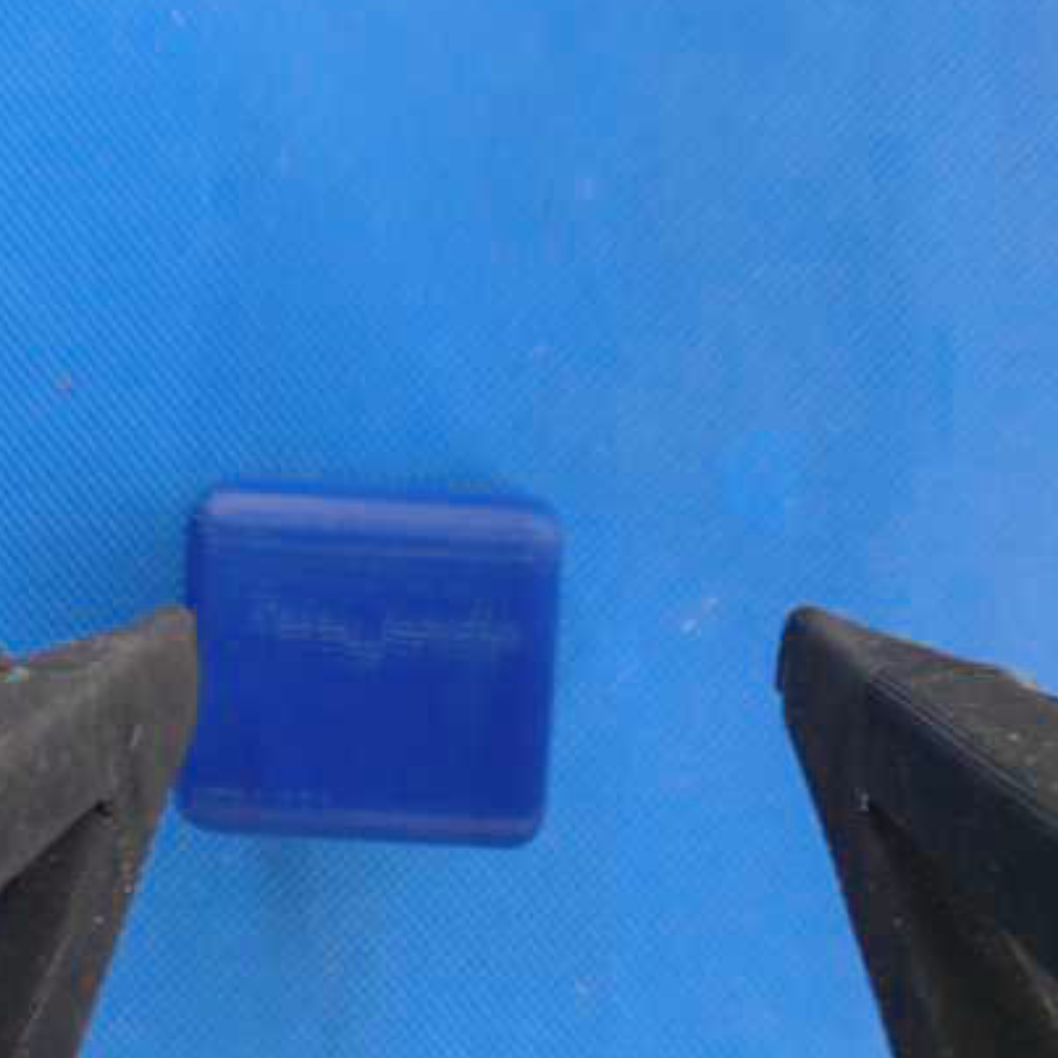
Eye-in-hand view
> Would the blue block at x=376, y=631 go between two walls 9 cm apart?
yep
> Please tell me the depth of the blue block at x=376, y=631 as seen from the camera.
about 16.8 cm
